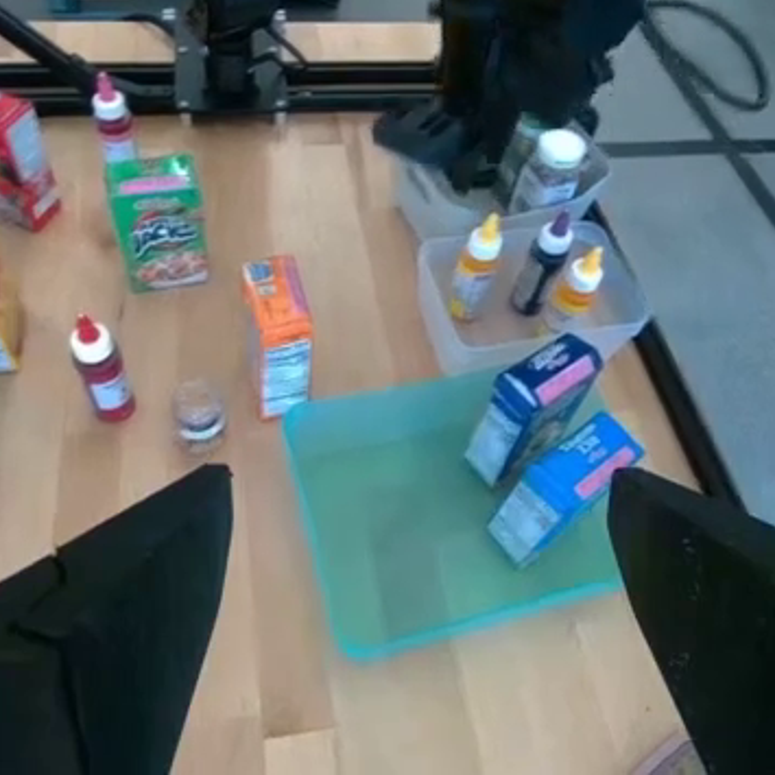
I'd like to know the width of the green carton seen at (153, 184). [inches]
About 2.8 inches.
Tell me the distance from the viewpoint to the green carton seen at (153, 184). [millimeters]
About 568 millimeters.
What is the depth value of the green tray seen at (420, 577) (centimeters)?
About 53.6 centimeters.
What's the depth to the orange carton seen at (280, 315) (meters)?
About 0.505 meters.
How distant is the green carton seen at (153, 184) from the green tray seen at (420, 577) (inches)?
About 14.7 inches.
